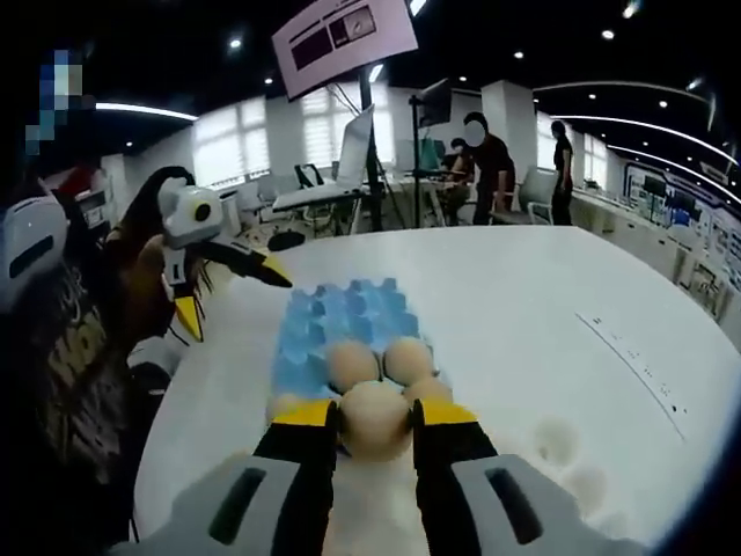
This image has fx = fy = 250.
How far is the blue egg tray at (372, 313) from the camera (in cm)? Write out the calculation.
Physical span ≈ 14.4 cm
Opposite edges: (276, 348), (420, 328)
Apparent span = √((420 - 276)² + (348 - 328)²) = 145 px
Depth = focal length · physical span / apparent span = 250 · 14.4 / 145 = 24.8 cm
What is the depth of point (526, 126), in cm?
292.5
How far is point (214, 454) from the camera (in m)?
0.137
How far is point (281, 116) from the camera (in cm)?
321.5
